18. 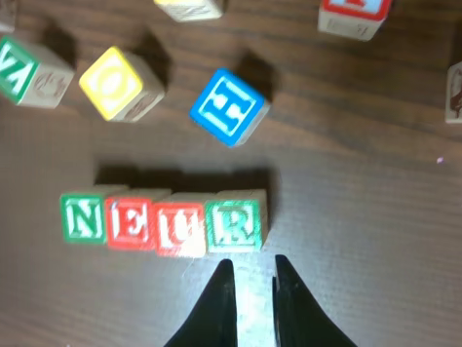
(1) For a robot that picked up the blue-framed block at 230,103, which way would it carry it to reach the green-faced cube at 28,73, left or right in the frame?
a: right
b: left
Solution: b
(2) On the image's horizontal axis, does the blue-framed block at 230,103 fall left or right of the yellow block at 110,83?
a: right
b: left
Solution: a
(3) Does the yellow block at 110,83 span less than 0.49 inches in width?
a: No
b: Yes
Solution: a
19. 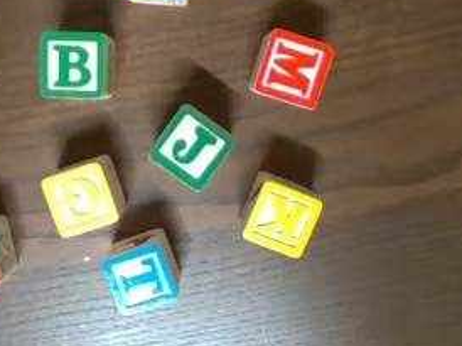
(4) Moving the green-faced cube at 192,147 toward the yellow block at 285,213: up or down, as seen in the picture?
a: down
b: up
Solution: a
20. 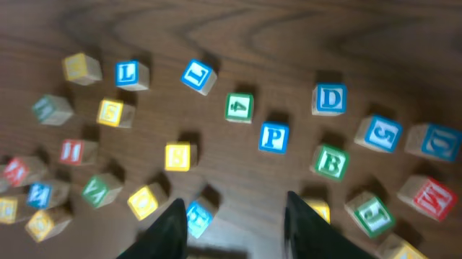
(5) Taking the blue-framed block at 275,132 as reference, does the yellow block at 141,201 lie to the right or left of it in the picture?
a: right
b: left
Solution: b
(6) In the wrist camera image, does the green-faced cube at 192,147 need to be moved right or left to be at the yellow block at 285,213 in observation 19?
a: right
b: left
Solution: a
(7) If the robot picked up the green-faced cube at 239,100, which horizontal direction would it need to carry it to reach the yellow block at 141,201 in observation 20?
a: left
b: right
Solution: a
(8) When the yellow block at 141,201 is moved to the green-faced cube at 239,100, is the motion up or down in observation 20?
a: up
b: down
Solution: a
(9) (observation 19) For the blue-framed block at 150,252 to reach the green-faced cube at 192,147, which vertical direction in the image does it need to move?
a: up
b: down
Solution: a
